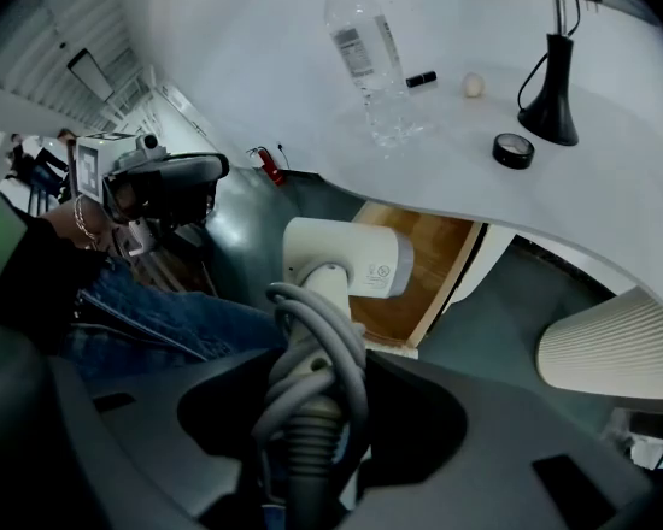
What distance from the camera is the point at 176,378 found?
0.164 feet

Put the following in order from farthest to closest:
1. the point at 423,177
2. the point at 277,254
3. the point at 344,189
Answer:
the point at 277,254
the point at 344,189
the point at 423,177

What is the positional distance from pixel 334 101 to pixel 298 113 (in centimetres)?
35.0

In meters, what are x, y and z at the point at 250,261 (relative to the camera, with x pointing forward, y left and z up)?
(1.585, 0.746, 0.027)

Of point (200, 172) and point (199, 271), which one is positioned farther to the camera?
point (199, 271)

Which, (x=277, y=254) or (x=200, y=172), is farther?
(x=277, y=254)

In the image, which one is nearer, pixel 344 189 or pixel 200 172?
pixel 200 172

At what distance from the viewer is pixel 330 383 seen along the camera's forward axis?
8.3 cm

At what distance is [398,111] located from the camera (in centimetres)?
18.8

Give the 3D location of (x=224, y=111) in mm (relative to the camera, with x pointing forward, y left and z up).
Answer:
(1396, 1107, 1617)

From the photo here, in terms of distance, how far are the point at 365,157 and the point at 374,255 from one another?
0.188 m

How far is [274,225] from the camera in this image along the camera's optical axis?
5.431ft

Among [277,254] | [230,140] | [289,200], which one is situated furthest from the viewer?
[230,140]

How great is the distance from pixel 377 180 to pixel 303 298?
0.620 feet

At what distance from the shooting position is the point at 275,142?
1.453 metres

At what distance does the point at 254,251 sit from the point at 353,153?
1543mm

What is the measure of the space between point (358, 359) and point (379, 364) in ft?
0.042

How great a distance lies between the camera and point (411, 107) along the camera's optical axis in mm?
268

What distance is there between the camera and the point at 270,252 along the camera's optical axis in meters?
1.518

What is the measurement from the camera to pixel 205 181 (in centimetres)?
14.6

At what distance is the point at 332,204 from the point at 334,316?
56.73 inches

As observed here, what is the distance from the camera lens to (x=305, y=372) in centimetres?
8.8

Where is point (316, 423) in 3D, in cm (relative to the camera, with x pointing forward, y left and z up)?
(7.5, 0.7, -8.0)
